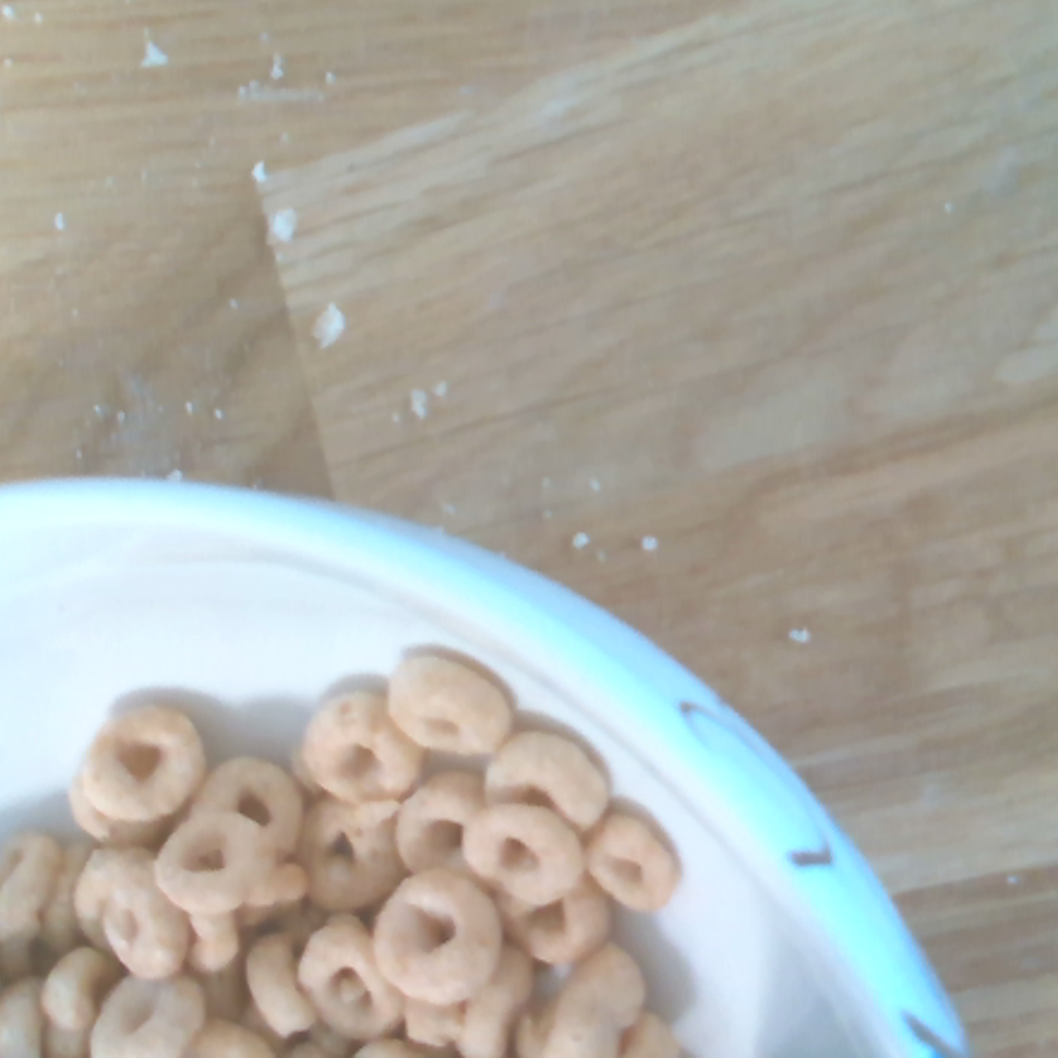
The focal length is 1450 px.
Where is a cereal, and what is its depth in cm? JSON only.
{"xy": [445, 704], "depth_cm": 15.3}
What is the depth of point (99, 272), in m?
0.185
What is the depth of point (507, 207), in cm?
17.2
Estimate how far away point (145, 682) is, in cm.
16.4
